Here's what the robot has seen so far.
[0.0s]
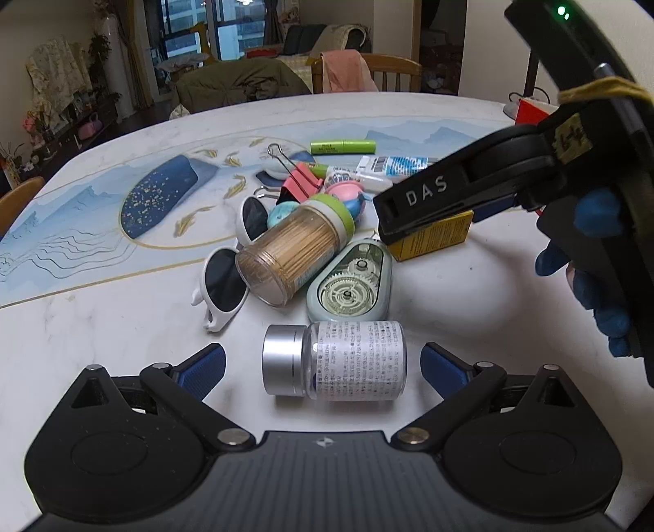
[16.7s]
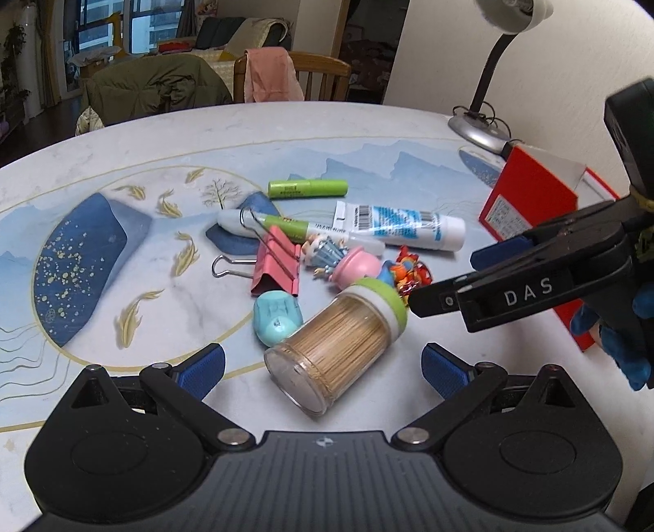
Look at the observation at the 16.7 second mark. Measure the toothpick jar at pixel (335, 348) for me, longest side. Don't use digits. Nine centimetres.
